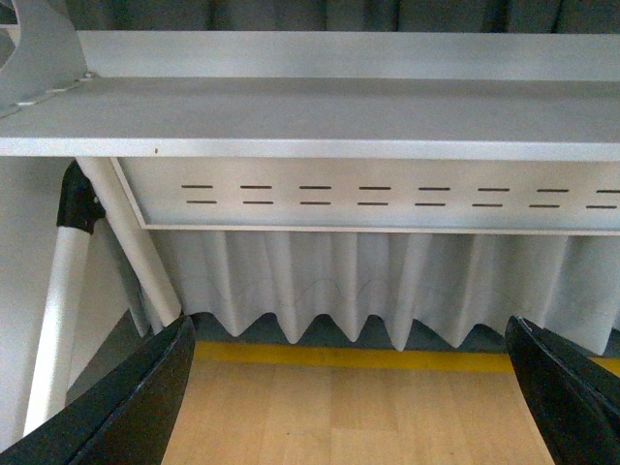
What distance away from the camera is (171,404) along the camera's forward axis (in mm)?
87

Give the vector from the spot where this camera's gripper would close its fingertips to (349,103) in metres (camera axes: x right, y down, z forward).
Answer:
(0.039, -0.183, 0.362)

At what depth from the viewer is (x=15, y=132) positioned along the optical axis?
0.377 m

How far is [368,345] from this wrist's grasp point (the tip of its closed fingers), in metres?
0.754

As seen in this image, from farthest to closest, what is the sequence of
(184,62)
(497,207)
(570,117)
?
(497,207)
(184,62)
(570,117)

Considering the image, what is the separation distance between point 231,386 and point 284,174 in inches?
16.61

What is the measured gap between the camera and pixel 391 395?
2.368 ft

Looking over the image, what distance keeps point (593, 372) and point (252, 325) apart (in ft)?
2.603

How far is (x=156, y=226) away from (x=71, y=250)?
123 millimetres

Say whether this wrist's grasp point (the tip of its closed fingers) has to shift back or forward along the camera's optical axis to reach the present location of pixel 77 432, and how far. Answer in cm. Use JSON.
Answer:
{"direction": "back", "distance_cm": 3.9}

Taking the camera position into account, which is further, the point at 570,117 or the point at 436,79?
the point at 436,79

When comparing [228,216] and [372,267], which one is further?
[372,267]

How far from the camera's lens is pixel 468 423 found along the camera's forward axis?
679 mm

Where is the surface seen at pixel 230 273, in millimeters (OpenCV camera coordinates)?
(-148, 66, 720)

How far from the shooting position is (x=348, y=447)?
0.650 m

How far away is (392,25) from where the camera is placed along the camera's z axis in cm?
54.0

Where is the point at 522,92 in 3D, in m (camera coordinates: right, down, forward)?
(0.274, -0.187, 0.493)

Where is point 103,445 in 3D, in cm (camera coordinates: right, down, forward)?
(-3.4, 3.5, 6.4)

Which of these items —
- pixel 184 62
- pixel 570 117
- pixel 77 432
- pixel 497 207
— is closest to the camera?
pixel 77 432

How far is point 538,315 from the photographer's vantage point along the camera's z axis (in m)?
0.678

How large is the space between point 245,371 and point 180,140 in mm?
521

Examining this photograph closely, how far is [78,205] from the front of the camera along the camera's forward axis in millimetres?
528

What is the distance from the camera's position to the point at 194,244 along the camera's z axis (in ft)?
2.372

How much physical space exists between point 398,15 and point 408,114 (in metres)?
0.197

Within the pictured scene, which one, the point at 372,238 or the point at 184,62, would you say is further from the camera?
the point at 372,238

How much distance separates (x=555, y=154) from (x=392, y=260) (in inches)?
14.27

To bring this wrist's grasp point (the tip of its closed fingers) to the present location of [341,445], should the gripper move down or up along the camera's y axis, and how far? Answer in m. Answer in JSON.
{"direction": "down", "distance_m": 0.330}
